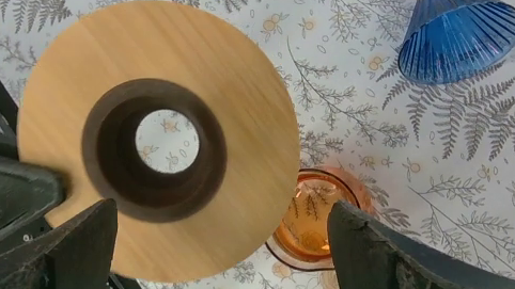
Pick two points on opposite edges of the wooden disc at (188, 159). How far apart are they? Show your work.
Real size ≈ 11.7 cm
Endpoints: (44, 52), (277, 226)
Size in the image = √((277 − 44)² + (226 − 52)²) = 291 px
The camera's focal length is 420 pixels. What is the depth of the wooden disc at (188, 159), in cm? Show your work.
Depth = focal length × real size ÷ size in the image = 420 × 11.7 ÷ 291 = 16.9 cm
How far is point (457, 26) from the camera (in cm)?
38.6
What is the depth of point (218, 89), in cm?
16.2
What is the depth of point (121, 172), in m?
0.187
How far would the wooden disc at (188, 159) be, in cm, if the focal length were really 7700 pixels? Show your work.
Depth = focal length × real size ÷ size in the image = 7700 × 11.7 ÷ 291 = 309.6 cm
